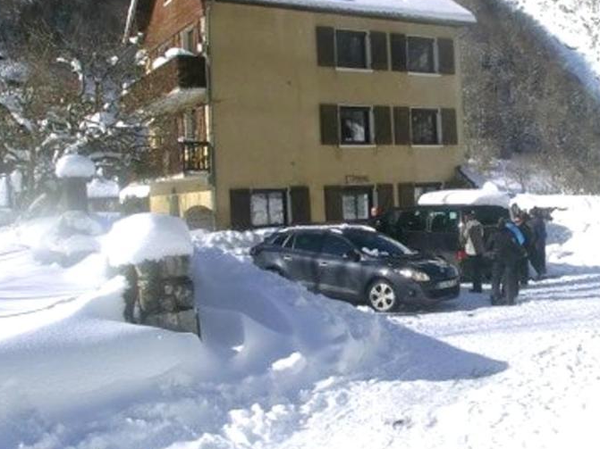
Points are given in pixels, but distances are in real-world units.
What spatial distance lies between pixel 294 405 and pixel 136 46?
21441 millimetres

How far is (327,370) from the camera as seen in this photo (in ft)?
26.5

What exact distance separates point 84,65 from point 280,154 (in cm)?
723

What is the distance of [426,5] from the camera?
92.3 feet

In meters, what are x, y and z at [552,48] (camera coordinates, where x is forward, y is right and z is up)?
(75.38, 24.60, 17.22)

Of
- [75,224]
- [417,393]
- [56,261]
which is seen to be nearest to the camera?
[417,393]

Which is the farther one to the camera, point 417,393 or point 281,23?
point 281,23

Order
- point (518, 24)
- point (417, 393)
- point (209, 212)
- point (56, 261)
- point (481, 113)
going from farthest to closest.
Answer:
point (518, 24), point (481, 113), point (209, 212), point (56, 261), point (417, 393)

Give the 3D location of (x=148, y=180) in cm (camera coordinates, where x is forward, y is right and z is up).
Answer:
(2678, -497, 146)

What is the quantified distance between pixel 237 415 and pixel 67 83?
1679 cm

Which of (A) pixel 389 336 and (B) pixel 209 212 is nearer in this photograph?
(A) pixel 389 336

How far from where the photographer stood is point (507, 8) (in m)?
77.7

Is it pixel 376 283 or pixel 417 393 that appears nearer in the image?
pixel 417 393

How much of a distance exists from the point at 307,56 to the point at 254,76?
6.83ft

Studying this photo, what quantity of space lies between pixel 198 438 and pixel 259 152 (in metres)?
20.0

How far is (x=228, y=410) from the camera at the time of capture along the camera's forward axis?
669 cm

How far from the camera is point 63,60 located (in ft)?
69.0

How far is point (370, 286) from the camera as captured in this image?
42.8ft

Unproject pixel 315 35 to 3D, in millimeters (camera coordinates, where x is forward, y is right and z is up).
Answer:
(26450, 523, 6330)

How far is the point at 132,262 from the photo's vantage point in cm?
738

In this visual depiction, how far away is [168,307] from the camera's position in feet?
24.5

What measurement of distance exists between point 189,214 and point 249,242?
4336 millimetres

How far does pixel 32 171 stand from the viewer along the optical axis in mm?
18873
